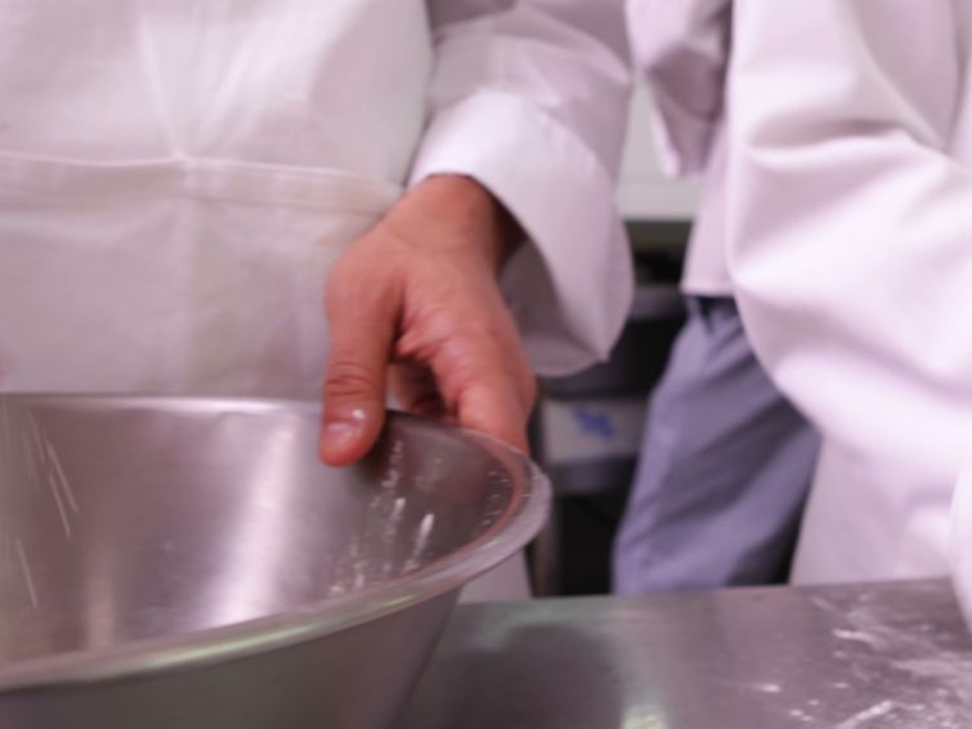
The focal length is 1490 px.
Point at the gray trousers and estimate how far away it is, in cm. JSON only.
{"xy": [715, 468], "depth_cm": 116.2}
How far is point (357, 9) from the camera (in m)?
0.69
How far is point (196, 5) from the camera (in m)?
0.65
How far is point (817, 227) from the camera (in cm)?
64.1
